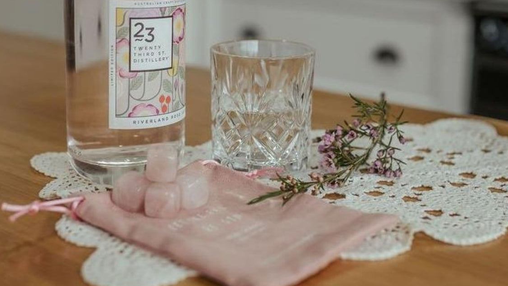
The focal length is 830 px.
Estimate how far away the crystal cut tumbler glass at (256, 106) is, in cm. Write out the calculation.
Edges: (262, 39), (262, 168)
True size ≈ 12.6 cm
Apparent size = 168 − 39 = 129 px
Depth = focal length × true size / apparent size = 830 × 12.6 / 129 = 81.1 cm
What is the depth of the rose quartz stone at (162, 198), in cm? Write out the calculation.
Edges: (143, 201), (180, 201)
True size ≈ 3.0 cm
Apparent size = 180 − 143 = 37 px
Depth = focal length × true size / apparent size = 830 × 3.0 / 37 = 67.3 cm
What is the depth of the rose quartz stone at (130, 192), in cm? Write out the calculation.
Edges: (131, 171), (131, 212)
True size ≈ 3.4 cm
Apparent size = 212 − 171 = 41 px
Depth = focal length × true size / apparent size = 830 × 3.4 / 41 = 68.8 cm
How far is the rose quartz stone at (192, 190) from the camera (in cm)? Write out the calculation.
Edges: (192, 171), (192, 209)
True size ≈ 3.2 cm
Apparent size = 209 − 171 = 38 px
Depth = focal length × true size / apparent size = 830 × 3.2 / 38 = 69.9 cm
